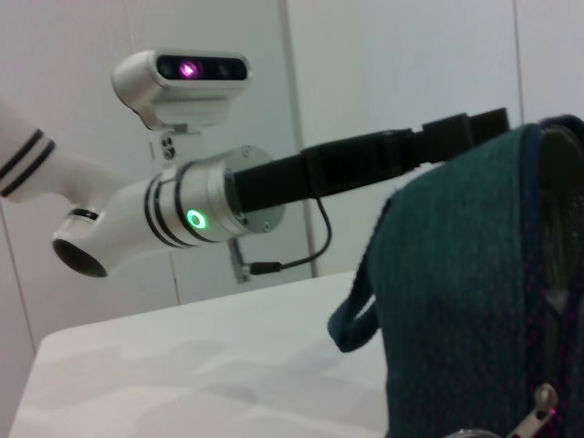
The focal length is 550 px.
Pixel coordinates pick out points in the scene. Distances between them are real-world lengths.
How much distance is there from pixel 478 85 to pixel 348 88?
1.255 ft

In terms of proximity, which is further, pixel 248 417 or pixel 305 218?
pixel 305 218

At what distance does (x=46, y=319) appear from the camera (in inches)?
53.22

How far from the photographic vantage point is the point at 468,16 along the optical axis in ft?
2.27

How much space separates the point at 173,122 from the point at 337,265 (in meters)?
0.92

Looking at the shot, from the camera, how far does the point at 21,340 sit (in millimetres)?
1354

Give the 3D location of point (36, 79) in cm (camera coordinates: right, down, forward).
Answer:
(-57.1, -30.9, 122.1)

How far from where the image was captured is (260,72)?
1323 millimetres

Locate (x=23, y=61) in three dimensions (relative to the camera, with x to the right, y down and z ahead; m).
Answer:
(-0.595, -0.346, 1.208)

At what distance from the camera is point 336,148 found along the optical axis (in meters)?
0.34

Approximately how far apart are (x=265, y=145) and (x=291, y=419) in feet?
3.26

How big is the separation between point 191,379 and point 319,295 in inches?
8.67

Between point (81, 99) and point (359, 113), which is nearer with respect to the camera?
point (359, 113)

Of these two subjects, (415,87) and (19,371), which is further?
(19,371)

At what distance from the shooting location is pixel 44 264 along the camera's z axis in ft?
4.30

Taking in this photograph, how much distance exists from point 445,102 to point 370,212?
338mm

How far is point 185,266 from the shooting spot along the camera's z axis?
1.40 metres

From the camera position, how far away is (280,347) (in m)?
0.55

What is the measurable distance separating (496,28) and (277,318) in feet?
1.38

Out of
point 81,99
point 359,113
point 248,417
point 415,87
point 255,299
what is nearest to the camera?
point 248,417

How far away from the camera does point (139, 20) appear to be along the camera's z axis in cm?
124.7

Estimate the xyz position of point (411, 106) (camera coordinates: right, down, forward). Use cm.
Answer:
(17.4, -17.7, 85.3)

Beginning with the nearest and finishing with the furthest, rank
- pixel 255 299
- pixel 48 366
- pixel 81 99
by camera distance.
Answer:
pixel 48 366, pixel 255 299, pixel 81 99
